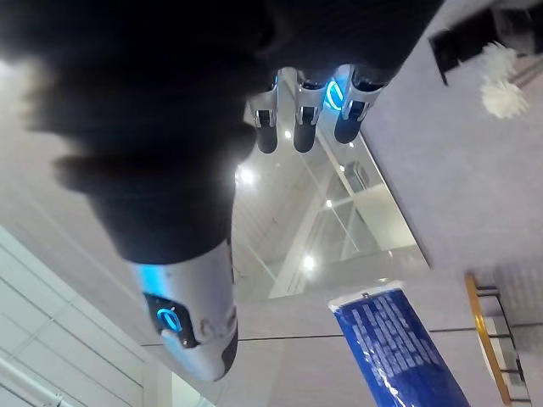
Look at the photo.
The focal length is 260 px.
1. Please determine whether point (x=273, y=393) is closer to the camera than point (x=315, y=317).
No.
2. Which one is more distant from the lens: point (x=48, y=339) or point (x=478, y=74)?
Point (x=48, y=339).
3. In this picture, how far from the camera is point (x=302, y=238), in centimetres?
Approximately 58.7 centimetres.
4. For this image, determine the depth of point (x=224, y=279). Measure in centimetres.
Approximately 7.6 centimetres.
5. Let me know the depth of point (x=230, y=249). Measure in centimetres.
Approximately 7.9 centimetres.
